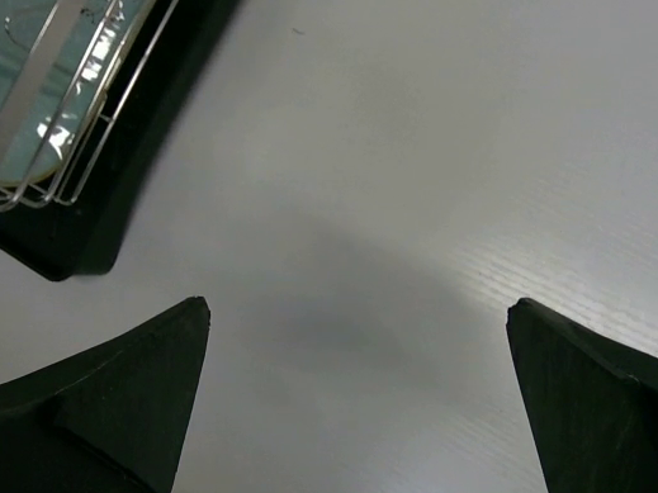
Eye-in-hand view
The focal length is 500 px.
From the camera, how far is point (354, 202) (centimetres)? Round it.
35 cm
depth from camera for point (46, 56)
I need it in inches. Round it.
10 in
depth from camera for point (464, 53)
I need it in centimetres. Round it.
34 cm
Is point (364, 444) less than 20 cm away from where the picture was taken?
no
